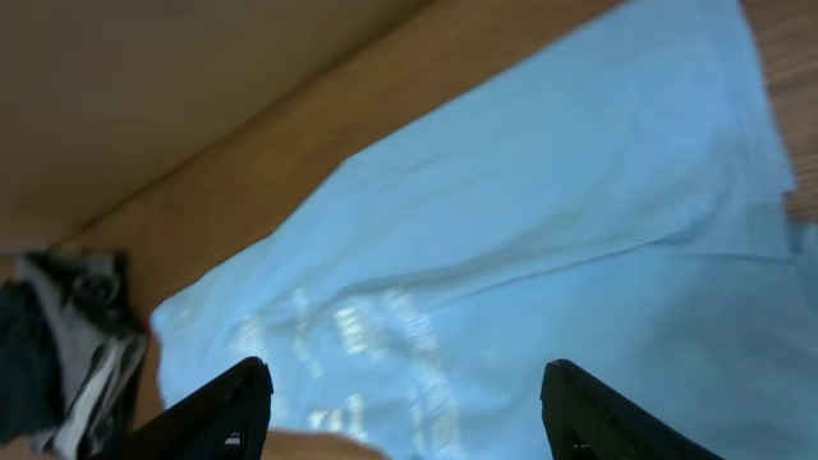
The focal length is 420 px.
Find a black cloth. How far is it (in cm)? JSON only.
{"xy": [30, 363], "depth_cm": 58.6}
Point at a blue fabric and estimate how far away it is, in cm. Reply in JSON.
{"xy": [555, 225], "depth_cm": 28.6}
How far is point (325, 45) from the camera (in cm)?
38.4
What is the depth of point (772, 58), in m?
0.22
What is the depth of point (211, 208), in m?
0.53
